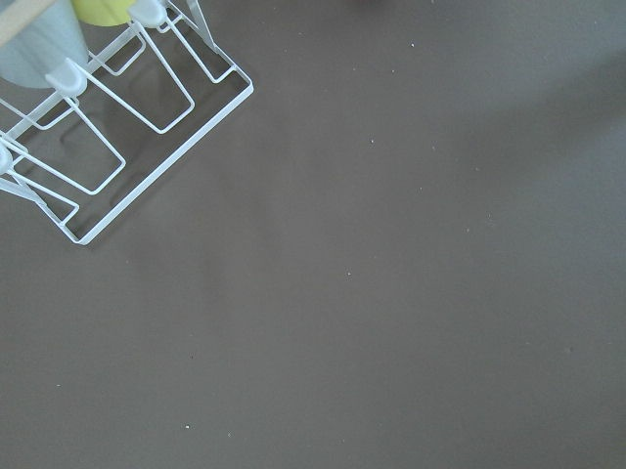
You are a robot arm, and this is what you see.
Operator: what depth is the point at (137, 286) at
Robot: Approx. 428 mm.
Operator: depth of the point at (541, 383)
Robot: Approx. 417 mm.
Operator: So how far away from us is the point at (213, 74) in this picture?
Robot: Approx. 457 mm.
